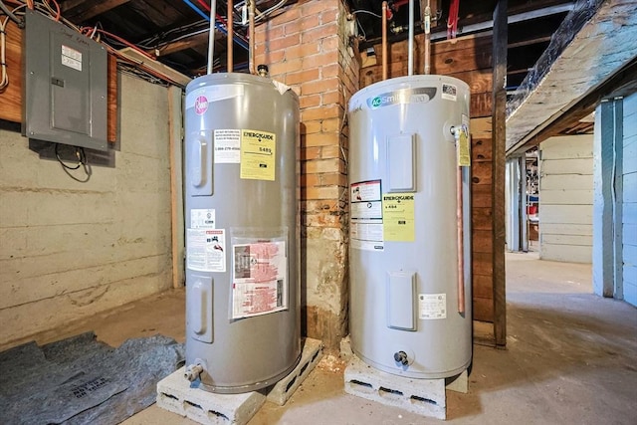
Q: Of the gray water heater tank located at (x=242, y=232) and the electrical panel box located at (x=64, y=85), name the bigger one. Use a full sentence.
A: When sizing up the gray water heater tank located at (x=242, y=232) and the electrical panel box located at (x=64, y=85), the larger one is the gray water heater tank.
Q: Can I get the width of the electrical panel box located at (x=64, y=85)? Use a full sentence.
A: The electrical panel box located at (x=64, y=85) measures 43 cm across.
Q: Determine the physical width of the copper pipe located at (x=460, y=242). Use a full sentence.
A: The true width of the copper pipe located at (x=460, y=242) is 2 cm.
Q: If you measured straight from the gray water heater tank located at (x=242, y=232) to the concrete block platform located at (x=400, y=389) with a ruler, what would you get? Use a full sentence.
A: The estimated distance from the concrete block platform located at (x=400, y=389) to the gray water heater tank located at (x=242, y=232) is 78 cm.
Q: Which of the electrical panel box located at (x=64, y=85) and the gray water heater tank located at (x=242, y=232) is at the greater distance from the camera? Use a full sentence.
A: Comparing the electrical panel box located at (x=64, y=85) with the gray water heater tank located at (x=242, y=232), the object at greater depth is the electrical panel box.
Q: What's the physical length of the copper pipe located at (x=460, y=242)? Use a full sentence.
A: Lengthwise, the copper pipe located at (x=460, y=242) comes in at around 53 cm.
